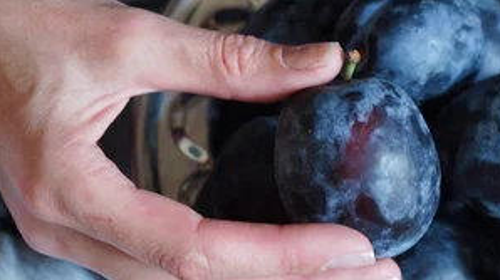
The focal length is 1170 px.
The distance separating the dark blue plum at (358, 161) and the surface at (368, 136) is roughly 0.7 centimeters.
Seen from the camera, the dark blue plum at (358, 161) lies at a depth of 30.5 centimeters.
The surface at (353, 267) is at a depth of 31.6 centimeters.
The z-distance from the camera to the surface at (5, 5) is 34.1 centimeters.
Judging by eye, the surface at (368, 136) is 30.5 centimeters from the camera.
The surface at (212, 57) appears at a camera distance of 32.2 centimeters.
distance from the surface at (5, 5) to the surface at (212, 57) is roughly 6.8 centimeters
